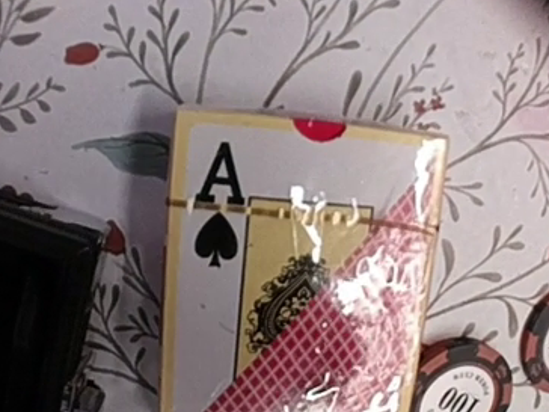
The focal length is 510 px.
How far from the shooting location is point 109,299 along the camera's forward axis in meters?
0.133

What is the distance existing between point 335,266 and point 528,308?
7.6 cm

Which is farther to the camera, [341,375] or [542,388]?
[542,388]

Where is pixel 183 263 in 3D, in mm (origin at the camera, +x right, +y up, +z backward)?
(-20, -13, -113)

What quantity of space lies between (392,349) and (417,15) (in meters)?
0.090

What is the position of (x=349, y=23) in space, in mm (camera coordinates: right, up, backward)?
(20, 49, -132)

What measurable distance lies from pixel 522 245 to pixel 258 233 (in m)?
0.086

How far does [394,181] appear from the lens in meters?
0.117

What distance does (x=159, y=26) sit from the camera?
4.99 inches

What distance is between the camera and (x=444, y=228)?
142 mm

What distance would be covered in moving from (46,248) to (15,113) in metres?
0.048

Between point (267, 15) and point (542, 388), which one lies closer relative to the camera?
point (267, 15)

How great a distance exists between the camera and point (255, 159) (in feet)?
0.371

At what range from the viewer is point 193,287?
0.374ft

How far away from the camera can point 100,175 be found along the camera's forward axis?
12.9 cm

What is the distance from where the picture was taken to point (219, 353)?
0.116m
